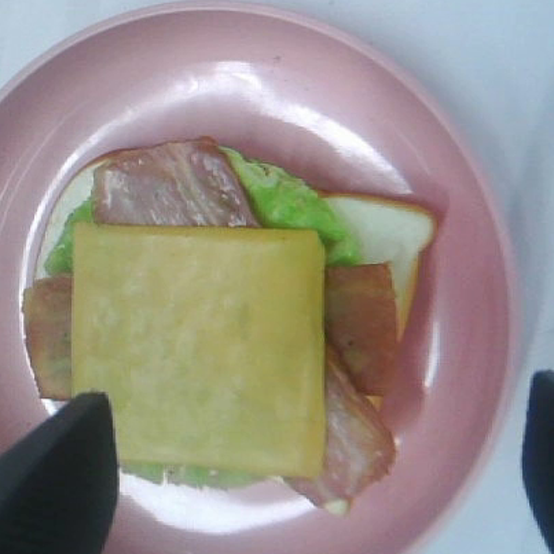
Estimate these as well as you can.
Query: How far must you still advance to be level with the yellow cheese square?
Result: Roughly 9.4 cm.
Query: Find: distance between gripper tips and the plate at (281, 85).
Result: Roughly 14.9 cm.
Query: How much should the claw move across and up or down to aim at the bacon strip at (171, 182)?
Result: 4.2 cm to the left; 1.4 cm up.
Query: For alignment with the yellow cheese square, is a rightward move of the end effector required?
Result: No.
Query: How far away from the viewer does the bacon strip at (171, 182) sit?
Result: Roughly 22.2 cm.
